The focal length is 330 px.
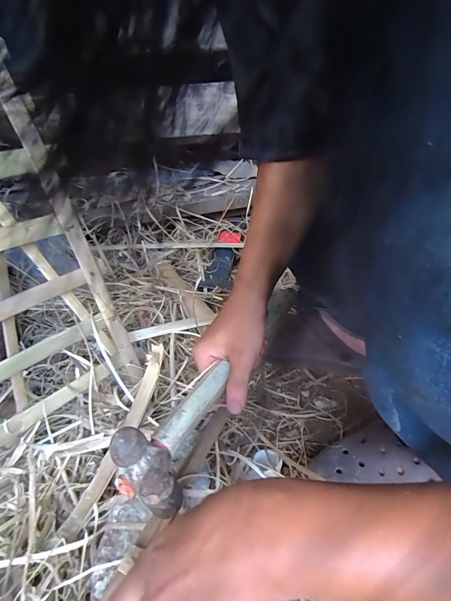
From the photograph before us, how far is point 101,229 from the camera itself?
0.817 metres

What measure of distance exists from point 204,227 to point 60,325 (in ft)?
1.454

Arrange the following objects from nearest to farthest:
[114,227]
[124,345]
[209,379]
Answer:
[209,379] < [124,345] < [114,227]

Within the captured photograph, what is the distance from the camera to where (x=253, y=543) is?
178 millimetres

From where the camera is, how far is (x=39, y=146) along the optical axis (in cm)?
36.4

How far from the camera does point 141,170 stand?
1.052m

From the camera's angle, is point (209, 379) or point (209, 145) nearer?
point (209, 379)

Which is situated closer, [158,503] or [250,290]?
[158,503]

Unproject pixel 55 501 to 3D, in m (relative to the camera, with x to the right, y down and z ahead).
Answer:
(-0.172, 0.203, 0.335)

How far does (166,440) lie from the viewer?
27.2 centimetres

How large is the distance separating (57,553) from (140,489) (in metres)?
0.112

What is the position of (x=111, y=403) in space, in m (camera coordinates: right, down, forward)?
(-0.142, 0.127, 0.413)

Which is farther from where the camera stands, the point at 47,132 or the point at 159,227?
the point at 159,227

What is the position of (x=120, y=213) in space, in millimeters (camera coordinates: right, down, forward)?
(-265, -218, 834)

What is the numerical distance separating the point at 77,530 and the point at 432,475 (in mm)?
352

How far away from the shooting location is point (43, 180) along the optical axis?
367 mm

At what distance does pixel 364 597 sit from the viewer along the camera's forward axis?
153mm

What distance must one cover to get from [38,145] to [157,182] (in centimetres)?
55.3

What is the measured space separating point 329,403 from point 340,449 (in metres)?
0.111

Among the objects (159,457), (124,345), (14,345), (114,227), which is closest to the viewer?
(159,457)

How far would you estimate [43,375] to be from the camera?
48.2 cm

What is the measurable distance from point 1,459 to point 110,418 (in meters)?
0.116

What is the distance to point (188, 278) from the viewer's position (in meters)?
0.759
